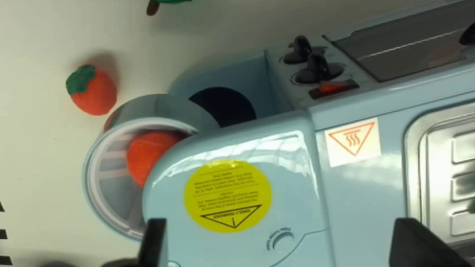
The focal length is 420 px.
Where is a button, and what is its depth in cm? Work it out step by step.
Position in the image: (329, 88)
Edge pixels: (309, 93), (353, 80)
Size in the image = √((353 - 309)² + (93 - 80)²) = 46 px
Physical size ≈ 3.2 cm
Distance from the camera = focal length × physical size / size in the image = 420 × 3.2 / 46 = 29.2 cm
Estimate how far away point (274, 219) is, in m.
0.32
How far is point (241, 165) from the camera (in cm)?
29.3
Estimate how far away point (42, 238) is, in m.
0.59
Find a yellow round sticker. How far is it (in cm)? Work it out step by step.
Position in the image: (229, 187)
Edge pixels: (183, 196), (271, 196)
Size in the image = 271 - 183 = 88 px
Physical size ≈ 6.4 cm
Distance from the camera = focal length × physical size / size in the image = 420 × 6.4 / 88 = 30.5 cm
